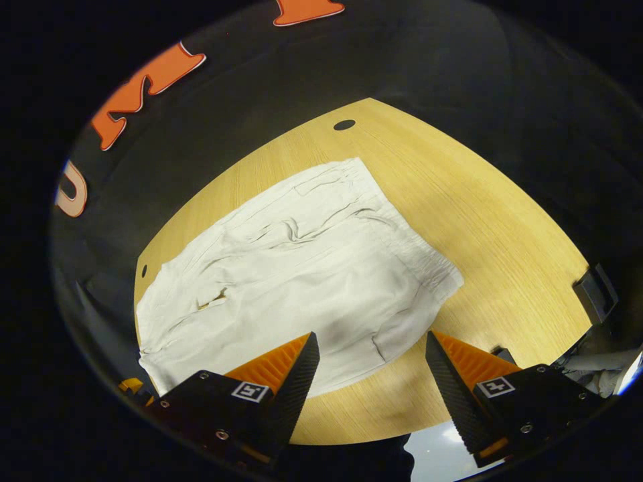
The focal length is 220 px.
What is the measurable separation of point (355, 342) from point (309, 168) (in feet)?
1.10

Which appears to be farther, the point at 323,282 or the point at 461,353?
the point at 323,282

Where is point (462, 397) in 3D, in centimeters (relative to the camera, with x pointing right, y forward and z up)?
(5.5, 5.3, -7.9)

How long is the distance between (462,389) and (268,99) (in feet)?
2.06

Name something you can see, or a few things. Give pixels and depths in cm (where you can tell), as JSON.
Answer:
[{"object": "waist", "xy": [418, 248], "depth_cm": 22.5}, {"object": "dark clamp-like block", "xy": [595, 294]}]

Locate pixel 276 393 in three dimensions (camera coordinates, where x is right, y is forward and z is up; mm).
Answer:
(-26, 74, -78)

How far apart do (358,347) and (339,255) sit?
126 mm

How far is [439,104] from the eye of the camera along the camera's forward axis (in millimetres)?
430

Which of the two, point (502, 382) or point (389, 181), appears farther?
point (389, 181)

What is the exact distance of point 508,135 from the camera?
1.299ft

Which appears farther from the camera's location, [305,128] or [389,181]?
[305,128]

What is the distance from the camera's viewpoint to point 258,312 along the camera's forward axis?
0.858ft

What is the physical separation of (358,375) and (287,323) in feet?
0.35

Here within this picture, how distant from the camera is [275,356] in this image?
0.367ft

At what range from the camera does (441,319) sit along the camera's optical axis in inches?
7.40

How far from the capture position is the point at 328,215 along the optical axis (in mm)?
305

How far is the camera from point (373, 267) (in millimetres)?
234

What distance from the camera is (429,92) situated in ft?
1.34
